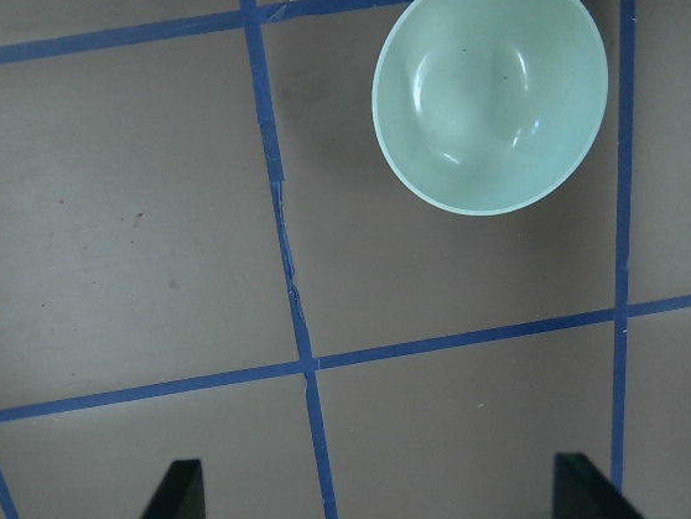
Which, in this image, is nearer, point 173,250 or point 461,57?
point 461,57

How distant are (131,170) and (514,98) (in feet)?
0.824

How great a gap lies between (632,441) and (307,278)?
0.998ft

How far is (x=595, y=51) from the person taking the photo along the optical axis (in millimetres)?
326

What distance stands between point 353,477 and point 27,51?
0.379 meters

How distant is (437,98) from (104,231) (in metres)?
0.236

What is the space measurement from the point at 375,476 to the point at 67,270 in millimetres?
281

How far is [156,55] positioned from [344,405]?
278 mm

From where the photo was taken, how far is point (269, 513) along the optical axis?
0.464 metres

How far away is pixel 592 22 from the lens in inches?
12.50

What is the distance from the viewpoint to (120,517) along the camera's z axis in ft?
1.481

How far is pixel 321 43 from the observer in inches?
14.14

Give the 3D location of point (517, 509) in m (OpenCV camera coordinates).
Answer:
(0.144, 0.211, 0.487)

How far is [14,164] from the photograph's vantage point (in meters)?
0.362

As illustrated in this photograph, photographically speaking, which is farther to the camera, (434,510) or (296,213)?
(434,510)

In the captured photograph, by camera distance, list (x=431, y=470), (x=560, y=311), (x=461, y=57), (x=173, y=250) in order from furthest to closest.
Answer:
(x=431, y=470) → (x=560, y=311) → (x=173, y=250) → (x=461, y=57)

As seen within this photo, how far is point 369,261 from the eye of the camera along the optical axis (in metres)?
0.406

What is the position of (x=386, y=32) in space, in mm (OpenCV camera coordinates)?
(26, -142, 362)

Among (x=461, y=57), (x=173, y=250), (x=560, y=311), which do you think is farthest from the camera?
(x=560, y=311)

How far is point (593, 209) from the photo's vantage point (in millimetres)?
411

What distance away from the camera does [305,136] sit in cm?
37.5

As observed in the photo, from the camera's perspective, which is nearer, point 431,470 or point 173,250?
point 173,250

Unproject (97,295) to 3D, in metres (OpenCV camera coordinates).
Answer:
(-0.171, 0.025, 0.394)
